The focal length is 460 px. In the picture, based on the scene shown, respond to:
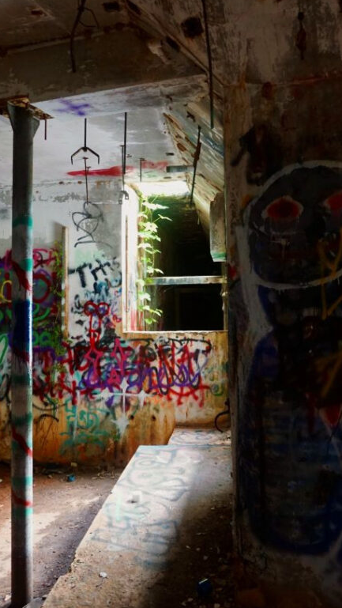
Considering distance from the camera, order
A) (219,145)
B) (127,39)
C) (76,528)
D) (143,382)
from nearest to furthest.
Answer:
(127,39)
(219,145)
(76,528)
(143,382)

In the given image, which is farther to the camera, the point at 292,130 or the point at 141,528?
the point at 141,528

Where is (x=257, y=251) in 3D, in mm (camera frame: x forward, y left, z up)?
(2635, -495, 302)

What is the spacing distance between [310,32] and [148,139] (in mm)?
3095

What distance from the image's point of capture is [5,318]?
7.52 metres

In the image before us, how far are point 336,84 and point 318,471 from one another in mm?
2125

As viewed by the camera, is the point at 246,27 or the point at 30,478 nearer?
the point at 246,27

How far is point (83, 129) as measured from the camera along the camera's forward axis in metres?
5.10

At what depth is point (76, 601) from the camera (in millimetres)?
2860

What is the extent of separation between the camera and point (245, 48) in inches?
101

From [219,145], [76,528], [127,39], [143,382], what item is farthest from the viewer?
[143,382]

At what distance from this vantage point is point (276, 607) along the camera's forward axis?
2628 millimetres

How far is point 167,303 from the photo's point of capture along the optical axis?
1150cm

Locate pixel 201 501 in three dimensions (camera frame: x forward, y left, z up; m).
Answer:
(4.07, -0.26, -1.68)

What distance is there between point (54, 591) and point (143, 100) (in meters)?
3.48

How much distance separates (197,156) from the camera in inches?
141

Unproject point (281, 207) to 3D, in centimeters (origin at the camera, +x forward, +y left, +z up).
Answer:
(258, -63, 55)

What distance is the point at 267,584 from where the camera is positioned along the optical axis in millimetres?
2650

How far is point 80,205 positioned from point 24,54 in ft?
11.6

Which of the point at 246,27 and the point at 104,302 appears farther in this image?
the point at 104,302

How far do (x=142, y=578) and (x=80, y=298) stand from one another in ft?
15.2

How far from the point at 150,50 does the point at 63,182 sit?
4.17 m

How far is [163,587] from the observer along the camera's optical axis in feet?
9.71
